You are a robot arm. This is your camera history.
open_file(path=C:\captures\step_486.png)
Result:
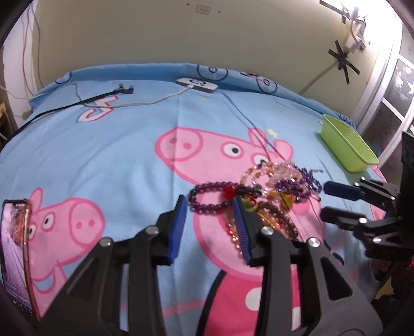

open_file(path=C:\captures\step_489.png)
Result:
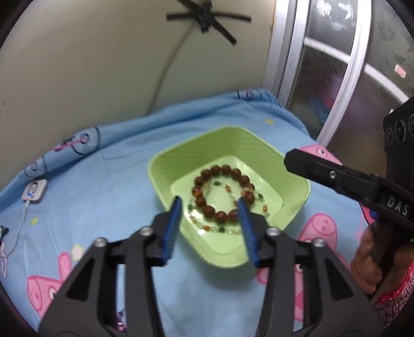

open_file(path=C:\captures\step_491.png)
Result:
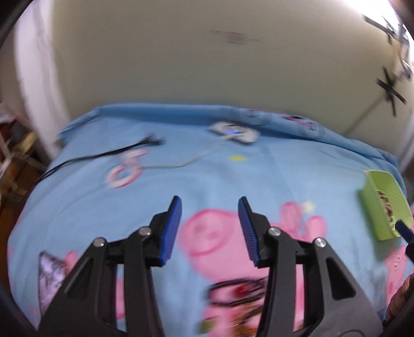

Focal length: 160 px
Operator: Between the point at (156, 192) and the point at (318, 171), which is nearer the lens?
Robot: point at (156, 192)
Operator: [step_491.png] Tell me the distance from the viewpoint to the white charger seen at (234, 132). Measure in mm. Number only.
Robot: 336
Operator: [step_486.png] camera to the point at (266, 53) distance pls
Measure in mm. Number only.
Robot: 347
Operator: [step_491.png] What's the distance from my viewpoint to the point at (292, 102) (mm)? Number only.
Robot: 323
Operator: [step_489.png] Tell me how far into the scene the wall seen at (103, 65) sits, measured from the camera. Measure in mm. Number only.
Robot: 202
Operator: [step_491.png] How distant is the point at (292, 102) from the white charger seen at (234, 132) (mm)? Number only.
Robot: 165
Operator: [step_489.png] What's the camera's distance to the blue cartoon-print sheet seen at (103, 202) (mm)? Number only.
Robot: 207
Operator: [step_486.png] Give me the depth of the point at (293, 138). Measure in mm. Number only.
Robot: 284
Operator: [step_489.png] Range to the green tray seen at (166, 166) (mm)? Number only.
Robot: 221
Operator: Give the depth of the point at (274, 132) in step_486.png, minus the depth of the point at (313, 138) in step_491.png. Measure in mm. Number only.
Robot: -50
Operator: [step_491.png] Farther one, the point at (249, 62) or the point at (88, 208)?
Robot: point at (249, 62)
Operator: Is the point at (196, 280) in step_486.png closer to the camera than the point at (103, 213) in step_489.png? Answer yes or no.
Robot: yes
